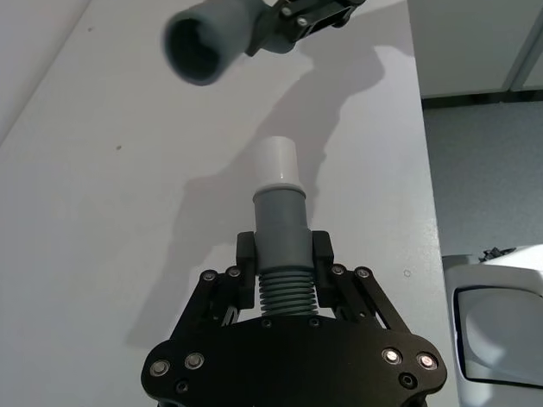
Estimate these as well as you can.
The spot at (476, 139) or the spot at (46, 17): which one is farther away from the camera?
The spot at (476, 139)
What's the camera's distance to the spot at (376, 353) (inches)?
4.1 inches
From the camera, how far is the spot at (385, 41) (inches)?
16.1 inches
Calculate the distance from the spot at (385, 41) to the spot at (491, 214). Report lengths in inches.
34.7 inches
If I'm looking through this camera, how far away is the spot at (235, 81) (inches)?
16.7 inches
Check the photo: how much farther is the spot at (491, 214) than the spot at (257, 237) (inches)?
35.2 inches
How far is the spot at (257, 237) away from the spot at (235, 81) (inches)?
12.3 inches
